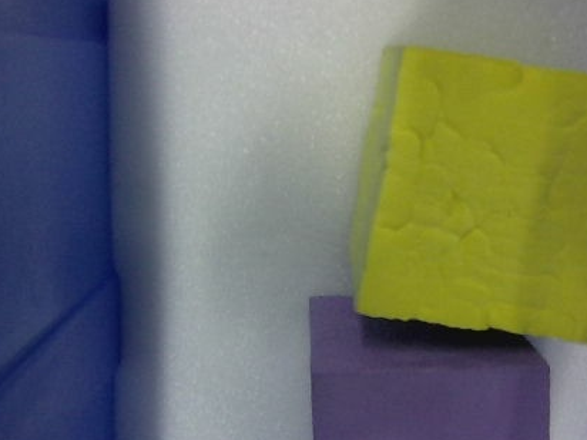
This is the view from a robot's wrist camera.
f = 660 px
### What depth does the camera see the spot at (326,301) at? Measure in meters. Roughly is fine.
Its depth is about 0.21 m.

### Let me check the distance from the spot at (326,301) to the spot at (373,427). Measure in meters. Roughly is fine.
Roughly 0.06 m.

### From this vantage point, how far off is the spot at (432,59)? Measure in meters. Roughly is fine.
0.14 m.

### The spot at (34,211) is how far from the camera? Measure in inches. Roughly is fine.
About 6 in from the camera.

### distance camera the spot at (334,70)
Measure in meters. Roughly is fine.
Depth: 0.20 m.

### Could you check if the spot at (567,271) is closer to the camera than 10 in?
yep

